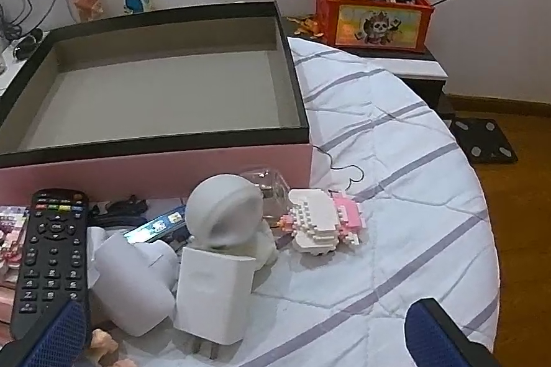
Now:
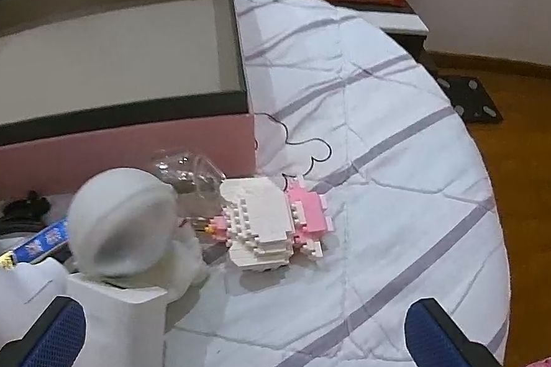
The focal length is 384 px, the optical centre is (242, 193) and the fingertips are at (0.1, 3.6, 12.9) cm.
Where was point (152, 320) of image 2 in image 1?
[246, 278]
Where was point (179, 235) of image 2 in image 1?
[260, 226]
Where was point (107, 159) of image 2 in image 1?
[199, 172]
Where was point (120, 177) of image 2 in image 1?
[227, 179]
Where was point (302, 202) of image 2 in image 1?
[345, 206]
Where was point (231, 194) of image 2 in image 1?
[296, 199]
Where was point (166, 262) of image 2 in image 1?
[251, 244]
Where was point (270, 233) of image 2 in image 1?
[324, 224]
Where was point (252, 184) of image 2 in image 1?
[311, 193]
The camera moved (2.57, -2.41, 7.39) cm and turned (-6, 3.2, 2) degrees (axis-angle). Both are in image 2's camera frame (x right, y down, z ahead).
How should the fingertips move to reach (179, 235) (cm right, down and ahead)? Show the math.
In image 1: (260, 226)
Lens distortion: small
Without the rotation = (260, 226) rotated by (6, -3.2, -2) degrees = (239, 185)
Disparity in x = 239 - 179 = 60 px
Pixels from centre = 239 - 242 = -3 px
Depth = (focal length × move right - pixels from centre × move ahead) / disparity = (384 × 2.57 - (-3) × 7.39) / 60 = (986.88 - (-22.17)) / 60 = 1009.05 / 60 = 16.8 cm
Right of the camera = (x - centre x) × depth / focal length = (179 - 242) × 16.8 / 384 = -2.8 cm
Down from the camera = (y - centre y) × depth / focal length = (235 - 193) × 16.8 / 384 = 1.8 cm
Offset = (right, down, depth) - fingertips = (-2.8, 1.8, 16.8) - (0.1, 3.6, 12.9) = (-2.9, -1.8, 3.9) cm
Between the fingers? no
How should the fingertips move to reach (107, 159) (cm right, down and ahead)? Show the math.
In image 1: (199, 172)
Lens distortion: too large to triangulate
Depth by eye ≈ 19.7 cm
Right of the camera ≈ -7.2 cm
Down from the camera ≈ -1.9 cm
Offset = (right, down, depth) - fingertips = (-7.2, -1.9, 19.7) - (0.1, 3.6, 12.9) = (-7.3, -5.5, 6.8) cm
Between the fingers? no
